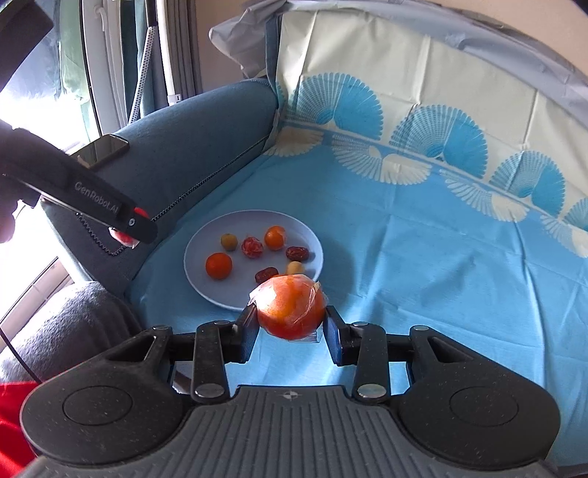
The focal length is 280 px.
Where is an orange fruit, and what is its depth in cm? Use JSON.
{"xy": [219, 264], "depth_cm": 37.0}
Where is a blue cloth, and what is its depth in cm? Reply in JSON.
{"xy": [411, 254], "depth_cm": 43.1}
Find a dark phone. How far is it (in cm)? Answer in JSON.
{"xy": [109, 146], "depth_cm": 34.1}
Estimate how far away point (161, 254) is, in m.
0.391
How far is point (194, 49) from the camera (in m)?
0.864
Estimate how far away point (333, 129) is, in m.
0.694
